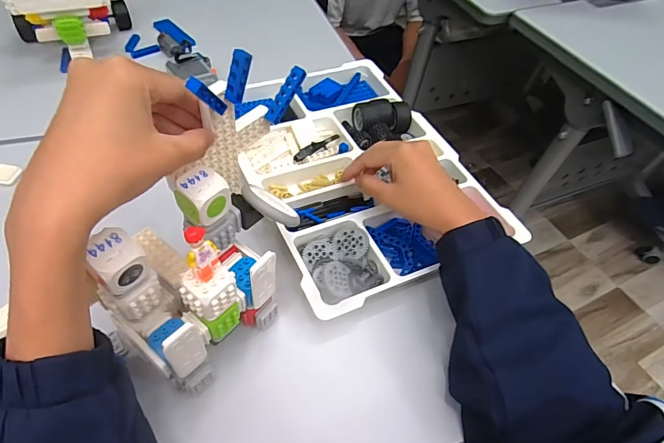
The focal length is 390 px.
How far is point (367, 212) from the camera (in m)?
0.48
